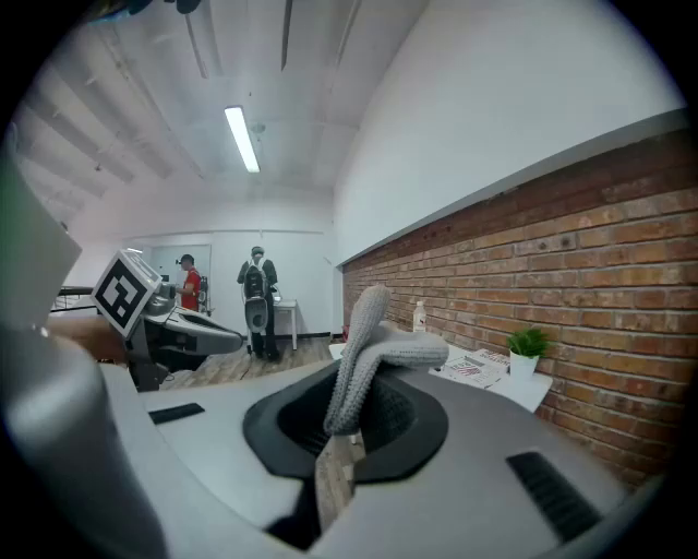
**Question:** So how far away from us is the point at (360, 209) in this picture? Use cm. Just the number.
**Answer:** 174.1

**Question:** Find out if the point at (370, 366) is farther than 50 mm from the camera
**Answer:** Yes

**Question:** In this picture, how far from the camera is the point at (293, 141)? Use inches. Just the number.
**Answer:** 82.6

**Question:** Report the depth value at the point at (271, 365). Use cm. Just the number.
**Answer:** 199.3

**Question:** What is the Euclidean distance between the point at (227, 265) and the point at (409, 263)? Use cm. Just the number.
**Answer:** 329.8

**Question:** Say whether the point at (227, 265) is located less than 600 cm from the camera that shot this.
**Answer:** Yes

